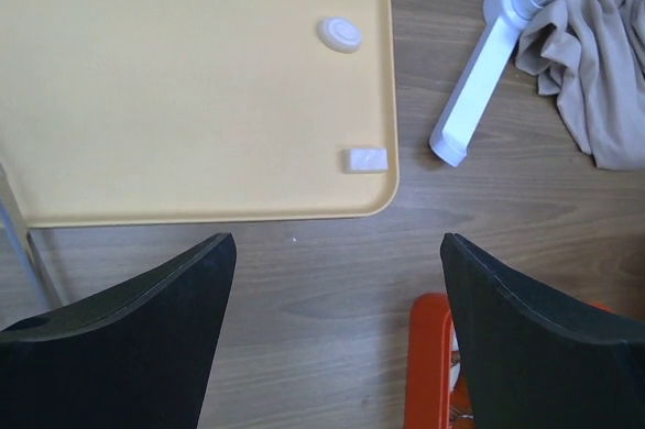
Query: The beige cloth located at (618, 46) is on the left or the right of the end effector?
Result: Right, that's it.
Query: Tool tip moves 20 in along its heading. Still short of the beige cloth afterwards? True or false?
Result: false
